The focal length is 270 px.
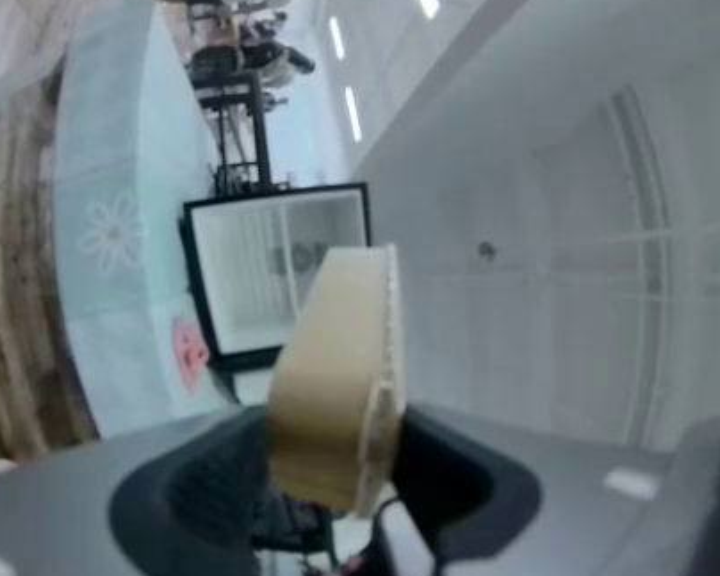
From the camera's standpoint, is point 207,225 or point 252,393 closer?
point 207,225

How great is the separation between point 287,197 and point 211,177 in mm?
577

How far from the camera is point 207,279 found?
587 millimetres

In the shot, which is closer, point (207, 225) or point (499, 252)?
point (207, 225)

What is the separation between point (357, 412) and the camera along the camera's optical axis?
3.36 inches

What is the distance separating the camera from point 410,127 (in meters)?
1.961

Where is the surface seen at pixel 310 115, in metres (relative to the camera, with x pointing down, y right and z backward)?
(-2.963, -0.779, -4.020)

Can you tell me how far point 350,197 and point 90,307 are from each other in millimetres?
628

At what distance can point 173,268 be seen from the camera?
49.1cm

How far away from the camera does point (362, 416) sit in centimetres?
8.5

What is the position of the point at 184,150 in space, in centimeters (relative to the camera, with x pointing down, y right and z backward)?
(-38.9, -48.8, -60.5)

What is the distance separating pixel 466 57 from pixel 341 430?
1831 millimetres

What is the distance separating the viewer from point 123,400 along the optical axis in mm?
374

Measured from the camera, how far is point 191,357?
476 mm

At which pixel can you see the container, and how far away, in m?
(334, 373), 0.094 m

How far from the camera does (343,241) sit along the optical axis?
79.3cm

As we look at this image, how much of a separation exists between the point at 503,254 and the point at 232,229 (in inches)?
100.60

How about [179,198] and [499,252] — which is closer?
[179,198]
